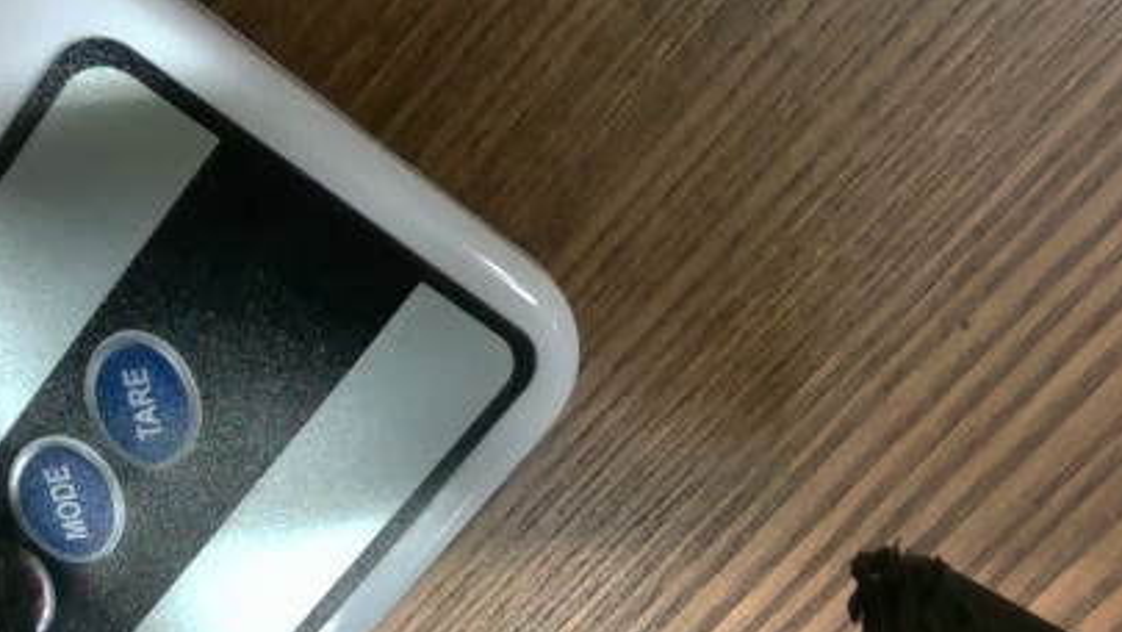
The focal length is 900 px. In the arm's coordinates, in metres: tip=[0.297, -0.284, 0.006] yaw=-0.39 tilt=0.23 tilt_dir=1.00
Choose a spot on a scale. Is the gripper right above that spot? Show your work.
Scale: pixel (29, 289)
Spot straight below the gripper: (455, 560)
Gap right in the picture: about -0.041 m
Gap up in the picture: about 0.034 m
Picture right, in the arm's axes = (cos(yaw), sin(yaw)) = (cos(-0.39), sin(-0.39)) = (0.925, -0.380)
Picture up, in the arm's axes = (-sin(yaw), cos(yaw)) = (0.380, 0.925)
Move = gap right * picture right + gap up * picture up = -0.041 * (0.925, -0.380) + 0.034 * (0.380, 0.925) = (-0.025, 0.047) m
Goal = tip + move = (0.297, -0.284) + (-0.025, 0.047) = (0.272, -0.237) m
Distance to move = sqrt((-0.025)^2 + 0.047^2) = 0.053 m
Lined up (within 0.02 m)? 0.053 >= 0.02, so no
